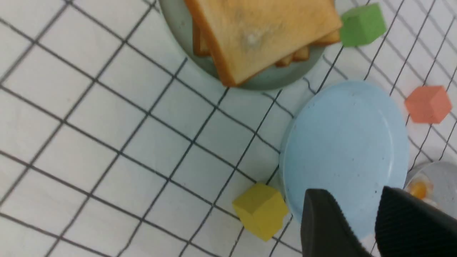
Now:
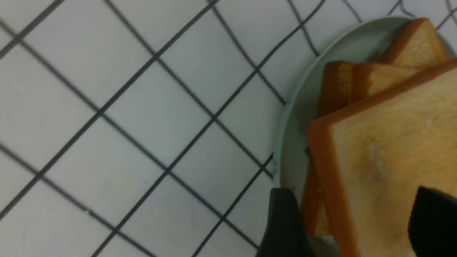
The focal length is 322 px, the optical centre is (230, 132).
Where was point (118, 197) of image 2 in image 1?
[25, 15]
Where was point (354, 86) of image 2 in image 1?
out of view
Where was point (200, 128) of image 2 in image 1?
out of view
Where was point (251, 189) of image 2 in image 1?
[143, 19]
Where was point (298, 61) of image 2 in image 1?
out of view
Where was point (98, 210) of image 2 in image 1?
[10, 25]
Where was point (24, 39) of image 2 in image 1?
out of view
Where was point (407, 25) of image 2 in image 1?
out of view
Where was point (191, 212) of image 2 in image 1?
[91, 34]
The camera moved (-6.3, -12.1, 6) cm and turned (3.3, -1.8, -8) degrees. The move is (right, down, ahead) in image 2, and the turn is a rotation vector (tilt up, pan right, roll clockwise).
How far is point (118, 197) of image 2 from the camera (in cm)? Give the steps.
Same point in image 1: (25, 15)
Lens distortion: small
Corrected for the turn = (25, 15) rotated by (-3.3, 1.8, 8) degrees = (59, 12)
Disparity in y = 12 - 197 = -185 px
Pixels from centre = 12 - 132 = -120 px
Depth = (focal length * move down - pixels from centre * move ahead) / disparity = (322 * (-12.1) - (-120) * 6) / (-185) = (-3896.2 - (-720)) / (-185) = -3176.2 / (-185) = 17.2 cm
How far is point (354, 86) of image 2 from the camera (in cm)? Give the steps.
Same point in image 1: out of view, so can't triangulate
Depth ≈ 18.6 cm
